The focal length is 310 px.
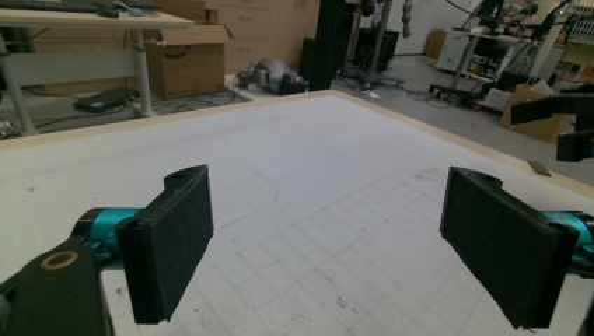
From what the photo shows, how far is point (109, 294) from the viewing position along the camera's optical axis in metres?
0.193

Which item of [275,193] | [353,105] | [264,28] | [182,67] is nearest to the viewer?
[275,193]

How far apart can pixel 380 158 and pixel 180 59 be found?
2.206 m

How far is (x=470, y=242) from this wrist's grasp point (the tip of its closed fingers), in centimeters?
5.0

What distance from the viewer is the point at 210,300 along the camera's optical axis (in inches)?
7.80

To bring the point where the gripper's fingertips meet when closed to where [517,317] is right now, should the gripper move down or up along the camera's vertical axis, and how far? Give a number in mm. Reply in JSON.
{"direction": "down", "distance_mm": 26}

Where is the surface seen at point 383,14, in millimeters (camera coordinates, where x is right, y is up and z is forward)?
(989, 1770, 3487)

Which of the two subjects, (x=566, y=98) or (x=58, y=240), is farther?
(x=566, y=98)

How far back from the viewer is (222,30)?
2.315 m

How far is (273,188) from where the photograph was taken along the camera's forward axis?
320 mm

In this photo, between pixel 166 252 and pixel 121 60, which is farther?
pixel 121 60

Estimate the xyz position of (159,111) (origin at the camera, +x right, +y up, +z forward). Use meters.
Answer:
(-0.947, 0.390, 2.076)

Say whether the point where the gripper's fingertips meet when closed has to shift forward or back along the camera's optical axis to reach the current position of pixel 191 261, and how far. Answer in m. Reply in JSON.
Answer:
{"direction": "back", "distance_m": 0.031}

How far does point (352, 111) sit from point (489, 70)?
15.161ft

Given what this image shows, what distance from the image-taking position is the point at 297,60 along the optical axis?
3.448 metres

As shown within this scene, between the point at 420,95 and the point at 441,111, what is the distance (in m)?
0.502

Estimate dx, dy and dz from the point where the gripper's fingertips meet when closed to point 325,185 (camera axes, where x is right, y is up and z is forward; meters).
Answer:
(0.022, -0.012, 0.222)

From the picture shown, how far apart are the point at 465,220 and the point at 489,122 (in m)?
3.303

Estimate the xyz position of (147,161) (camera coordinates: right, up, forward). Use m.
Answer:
(-0.165, 0.007, 0.334)

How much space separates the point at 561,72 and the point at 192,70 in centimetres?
409.0

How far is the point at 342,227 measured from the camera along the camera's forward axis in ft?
0.912

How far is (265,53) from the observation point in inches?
122.60

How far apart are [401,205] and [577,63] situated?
470.4 cm

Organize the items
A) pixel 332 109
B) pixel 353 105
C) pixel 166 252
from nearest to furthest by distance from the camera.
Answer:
pixel 166 252 → pixel 332 109 → pixel 353 105

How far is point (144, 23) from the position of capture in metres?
1.296

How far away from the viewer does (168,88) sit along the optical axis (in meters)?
2.274

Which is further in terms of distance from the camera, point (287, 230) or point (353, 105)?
point (353, 105)
